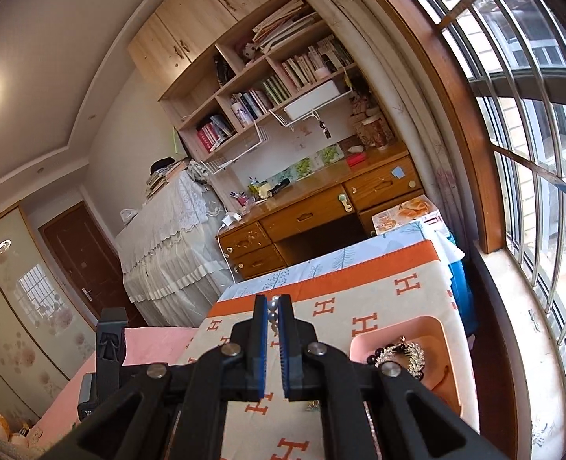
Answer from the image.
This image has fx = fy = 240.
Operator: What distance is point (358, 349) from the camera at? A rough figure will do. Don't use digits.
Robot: Thirty centimetres
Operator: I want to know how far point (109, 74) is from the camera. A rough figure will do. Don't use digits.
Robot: One hundred forty-one centimetres
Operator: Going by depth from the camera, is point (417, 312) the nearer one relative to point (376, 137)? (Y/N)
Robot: Y
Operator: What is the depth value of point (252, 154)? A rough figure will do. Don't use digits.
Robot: One hundred sixty-nine centimetres
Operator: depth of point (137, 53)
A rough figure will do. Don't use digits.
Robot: One hundred twenty centimetres
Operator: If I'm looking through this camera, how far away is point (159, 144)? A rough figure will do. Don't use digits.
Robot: One hundred eighty-seven centimetres
